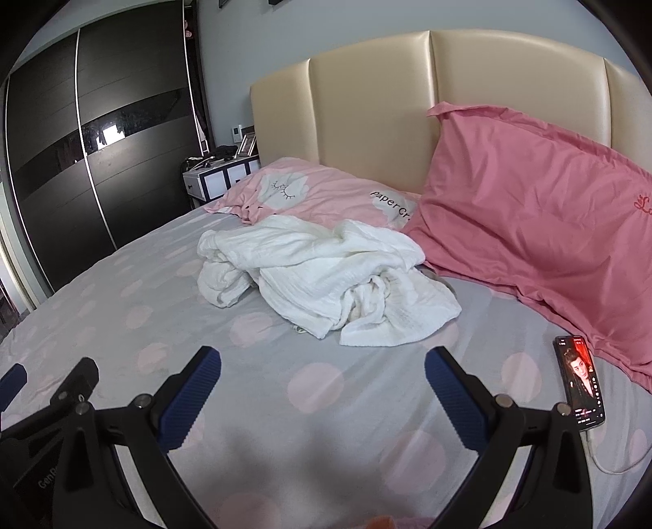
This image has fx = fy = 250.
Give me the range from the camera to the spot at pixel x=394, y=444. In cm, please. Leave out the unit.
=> 21
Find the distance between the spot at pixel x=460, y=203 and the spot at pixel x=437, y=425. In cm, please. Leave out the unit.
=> 38
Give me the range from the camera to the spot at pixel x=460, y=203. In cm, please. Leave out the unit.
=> 40
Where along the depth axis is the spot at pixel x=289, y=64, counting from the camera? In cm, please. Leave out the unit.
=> 85
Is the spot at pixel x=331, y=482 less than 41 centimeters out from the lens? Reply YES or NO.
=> YES
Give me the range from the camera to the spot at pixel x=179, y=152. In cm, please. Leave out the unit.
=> 151
